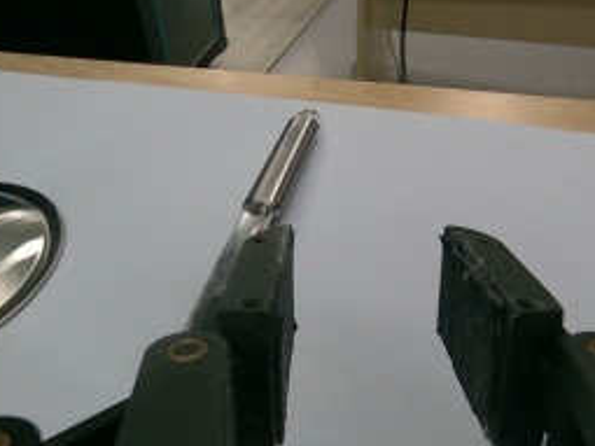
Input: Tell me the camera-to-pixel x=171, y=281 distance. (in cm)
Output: 25.1
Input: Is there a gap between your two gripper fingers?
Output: Yes, they are open.
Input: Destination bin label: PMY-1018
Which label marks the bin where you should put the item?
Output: The item should go in the bin labelled PMY-1018.
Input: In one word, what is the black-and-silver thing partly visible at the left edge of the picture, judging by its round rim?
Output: Dish
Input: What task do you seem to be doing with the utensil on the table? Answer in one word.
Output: Grasping
